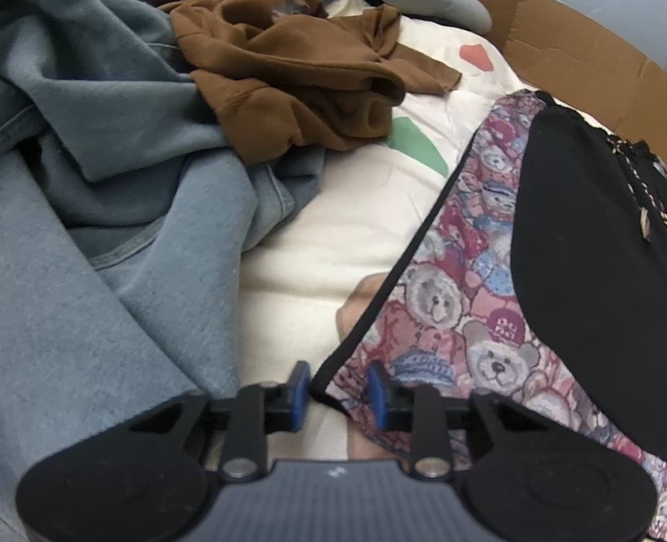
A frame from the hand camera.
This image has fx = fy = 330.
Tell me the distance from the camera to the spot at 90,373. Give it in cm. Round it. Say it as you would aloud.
ten centimetres
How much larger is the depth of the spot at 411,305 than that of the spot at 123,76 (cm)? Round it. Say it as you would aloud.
seven centimetres
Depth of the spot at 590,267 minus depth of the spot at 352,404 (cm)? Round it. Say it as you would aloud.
six centimetres
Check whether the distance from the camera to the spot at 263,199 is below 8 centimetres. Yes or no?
no
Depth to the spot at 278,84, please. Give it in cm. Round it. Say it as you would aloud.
eighteen centimetres
